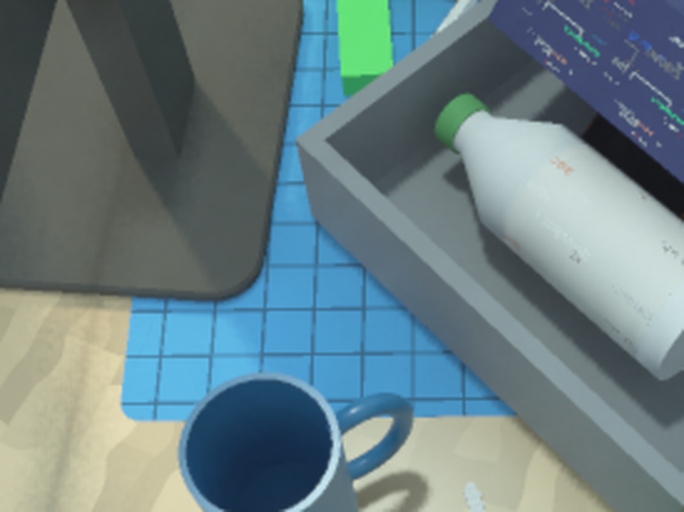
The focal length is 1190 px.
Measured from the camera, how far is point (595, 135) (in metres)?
0.67

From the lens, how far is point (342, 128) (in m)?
0.61

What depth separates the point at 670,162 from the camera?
0.55 meters

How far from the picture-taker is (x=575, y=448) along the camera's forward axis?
0.56 metres

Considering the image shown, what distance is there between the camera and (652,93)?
54.5cm

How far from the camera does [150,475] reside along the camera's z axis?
1.991 ft

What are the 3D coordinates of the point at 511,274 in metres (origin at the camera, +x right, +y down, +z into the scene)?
(0.091, 0.010, 0.639)

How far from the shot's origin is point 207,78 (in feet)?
2.33

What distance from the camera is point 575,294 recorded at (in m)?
0.58

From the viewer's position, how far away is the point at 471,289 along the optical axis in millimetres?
557

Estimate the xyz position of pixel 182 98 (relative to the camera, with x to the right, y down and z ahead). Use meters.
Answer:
(-0.087, -0.087, 0.683)

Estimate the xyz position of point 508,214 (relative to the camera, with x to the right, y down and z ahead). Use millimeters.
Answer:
(83, -21, 592)
